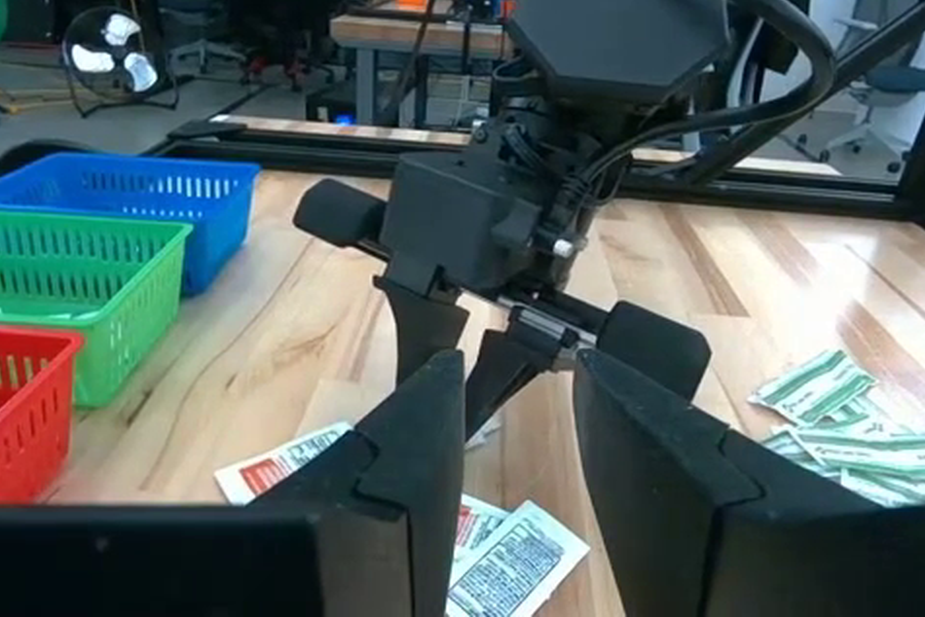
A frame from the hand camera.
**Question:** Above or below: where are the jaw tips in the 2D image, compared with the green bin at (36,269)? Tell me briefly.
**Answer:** In the 2D image, the jaw tips are below the green bin at (36,269).

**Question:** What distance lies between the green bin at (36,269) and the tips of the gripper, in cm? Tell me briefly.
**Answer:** Distance is 37.3 cm.

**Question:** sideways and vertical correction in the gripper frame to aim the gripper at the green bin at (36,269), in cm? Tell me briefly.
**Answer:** Move the gripper 26.6 cm left and 7.0 cm down.

